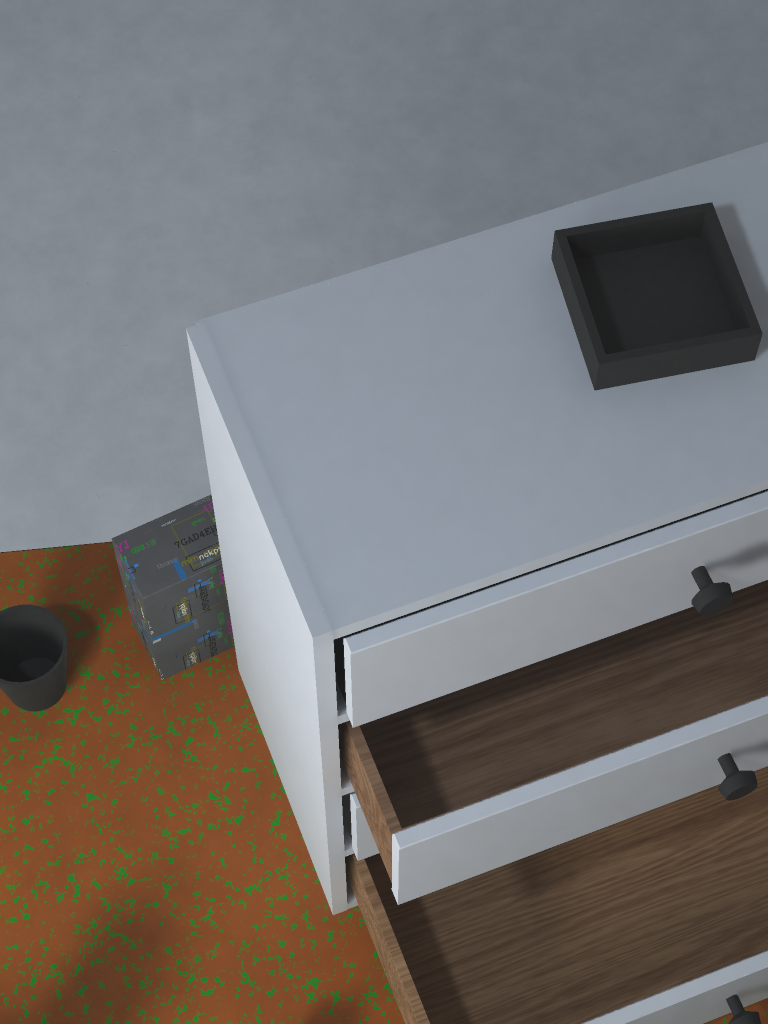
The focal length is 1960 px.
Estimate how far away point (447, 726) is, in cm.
143.9
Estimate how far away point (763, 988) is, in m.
1.566
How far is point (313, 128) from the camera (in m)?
3.133
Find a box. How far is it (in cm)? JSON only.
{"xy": [177, 587], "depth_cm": 163.3}
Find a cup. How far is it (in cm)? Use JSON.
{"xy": [32, 657], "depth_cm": 176.7}
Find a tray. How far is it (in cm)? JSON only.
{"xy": [655, 296], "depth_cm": 130.8}
